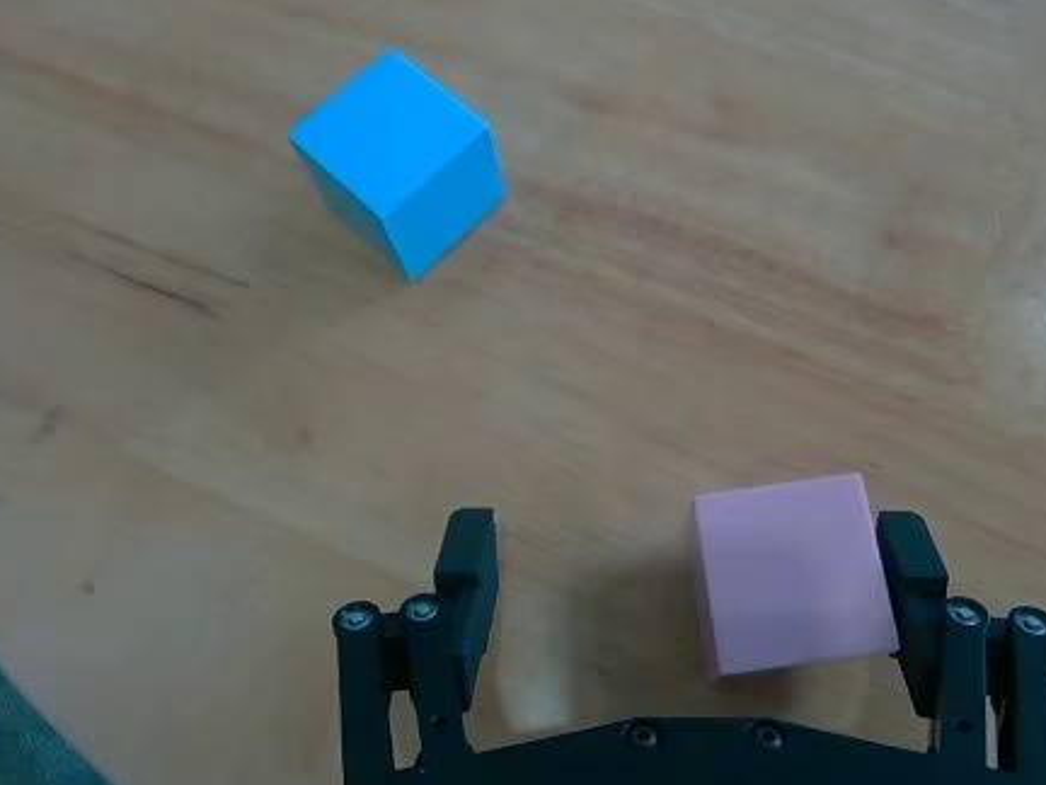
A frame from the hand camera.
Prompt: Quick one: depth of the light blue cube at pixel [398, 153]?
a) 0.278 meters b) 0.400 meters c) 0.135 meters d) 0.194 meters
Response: d

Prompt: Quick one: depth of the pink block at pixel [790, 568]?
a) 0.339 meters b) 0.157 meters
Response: b

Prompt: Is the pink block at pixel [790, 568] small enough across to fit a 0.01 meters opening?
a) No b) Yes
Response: a

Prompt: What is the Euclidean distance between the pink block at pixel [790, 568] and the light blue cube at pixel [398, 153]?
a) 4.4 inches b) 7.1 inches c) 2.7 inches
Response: a

